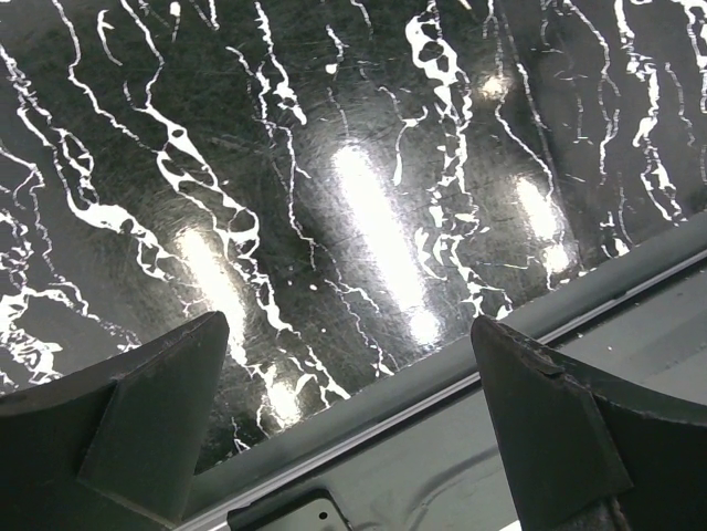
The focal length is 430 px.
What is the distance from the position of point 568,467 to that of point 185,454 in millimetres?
93

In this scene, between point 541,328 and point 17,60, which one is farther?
point 541,328

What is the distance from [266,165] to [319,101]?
4.9 centimetres

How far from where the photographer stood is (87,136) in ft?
0.78

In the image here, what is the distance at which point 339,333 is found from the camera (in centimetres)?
28.6

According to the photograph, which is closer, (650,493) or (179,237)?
(650,493)

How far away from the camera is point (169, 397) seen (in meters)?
0.10

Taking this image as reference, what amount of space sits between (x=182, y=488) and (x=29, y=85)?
234mm

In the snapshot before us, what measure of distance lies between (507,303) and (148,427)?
260 mm

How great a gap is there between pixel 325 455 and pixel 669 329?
28.0 centimetres

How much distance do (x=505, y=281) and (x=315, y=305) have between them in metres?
0.13

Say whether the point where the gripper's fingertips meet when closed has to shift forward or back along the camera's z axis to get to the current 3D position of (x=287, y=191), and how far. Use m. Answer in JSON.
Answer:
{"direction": "forward", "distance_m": 0.114}

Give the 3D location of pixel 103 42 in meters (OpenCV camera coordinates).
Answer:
(-0.137, -0.123, 0.231)

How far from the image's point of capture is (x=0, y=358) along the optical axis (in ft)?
0.83

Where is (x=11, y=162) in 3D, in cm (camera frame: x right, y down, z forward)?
(-18.9, -5.9, 23.4)

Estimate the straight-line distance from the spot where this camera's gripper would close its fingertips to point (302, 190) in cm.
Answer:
13.7

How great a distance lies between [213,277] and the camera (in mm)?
265

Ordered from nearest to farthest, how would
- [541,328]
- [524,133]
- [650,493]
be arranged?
[650,493] → [524,133] → [541,328]

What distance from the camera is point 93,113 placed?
236mm

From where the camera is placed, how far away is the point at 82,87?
233 millimetres

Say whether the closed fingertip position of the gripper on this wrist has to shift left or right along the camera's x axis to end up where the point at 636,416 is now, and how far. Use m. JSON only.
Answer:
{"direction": "right", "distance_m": 0.045}

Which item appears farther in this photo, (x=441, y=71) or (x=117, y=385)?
(x=441, y=71)

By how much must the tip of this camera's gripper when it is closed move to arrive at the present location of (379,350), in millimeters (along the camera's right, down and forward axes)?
(18, 36, 145)

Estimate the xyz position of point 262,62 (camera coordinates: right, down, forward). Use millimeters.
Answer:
(-53, -119, 246)

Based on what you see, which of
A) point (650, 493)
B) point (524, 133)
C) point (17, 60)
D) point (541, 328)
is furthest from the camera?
point (541, 328)

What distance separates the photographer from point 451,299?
295 mm

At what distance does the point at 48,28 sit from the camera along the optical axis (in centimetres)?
22.5
